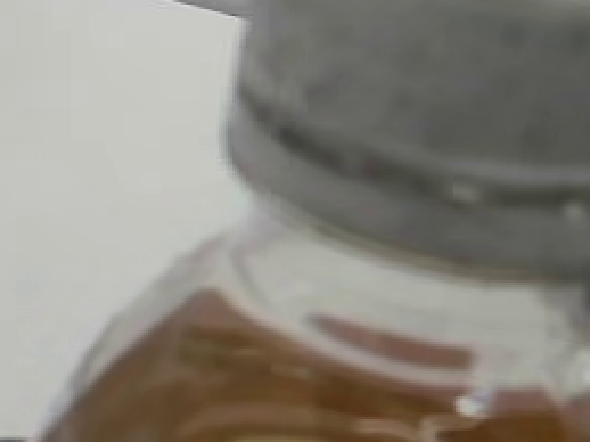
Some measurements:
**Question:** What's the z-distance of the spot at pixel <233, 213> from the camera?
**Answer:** 0.47 metres or so.

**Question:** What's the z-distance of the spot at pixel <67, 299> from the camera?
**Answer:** 0.40 metres or so.

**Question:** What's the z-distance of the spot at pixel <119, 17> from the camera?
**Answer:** 0.67 metres or so.

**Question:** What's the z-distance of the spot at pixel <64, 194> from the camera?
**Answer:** 0.47 metres or so.

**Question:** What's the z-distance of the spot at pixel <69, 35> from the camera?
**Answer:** 0.63 metres or so.

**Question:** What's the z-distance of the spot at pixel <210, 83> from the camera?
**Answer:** 0.60 metres or so.

